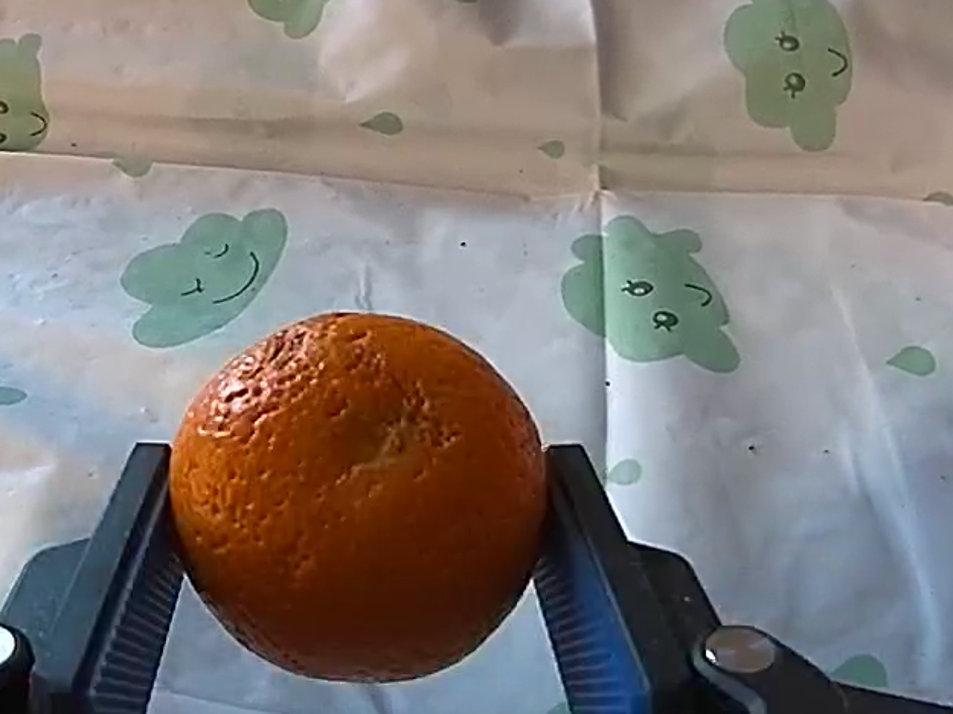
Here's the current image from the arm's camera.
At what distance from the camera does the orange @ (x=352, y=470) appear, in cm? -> 9.5 cm, roughly.
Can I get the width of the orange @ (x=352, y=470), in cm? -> The orange @ (x=352, y=470): about 4.2 cm.
